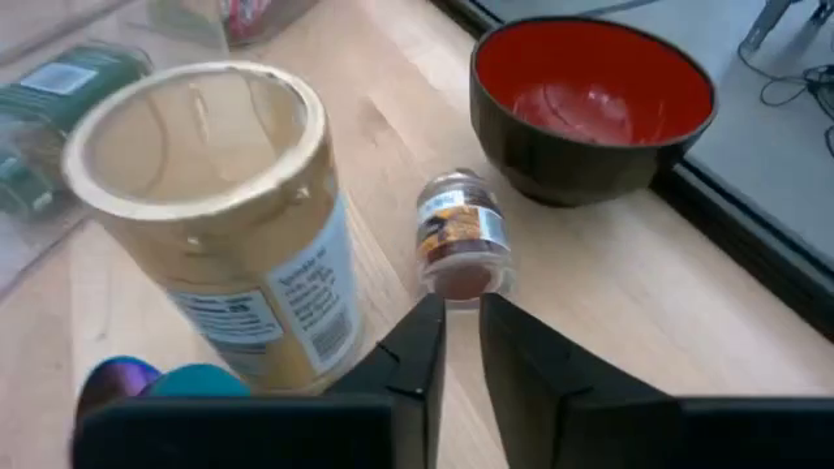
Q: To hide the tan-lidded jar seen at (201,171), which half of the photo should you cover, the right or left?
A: left
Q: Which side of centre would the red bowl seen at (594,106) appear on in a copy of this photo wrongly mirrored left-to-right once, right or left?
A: left
